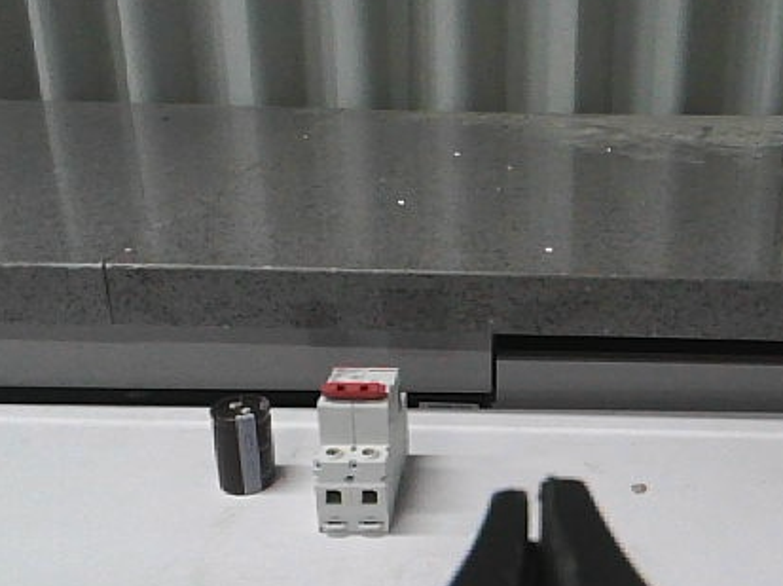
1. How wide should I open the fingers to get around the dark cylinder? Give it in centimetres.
2.8cm
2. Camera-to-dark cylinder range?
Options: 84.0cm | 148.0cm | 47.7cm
47.7cm
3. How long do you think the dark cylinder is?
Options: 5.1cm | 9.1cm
5.1cm
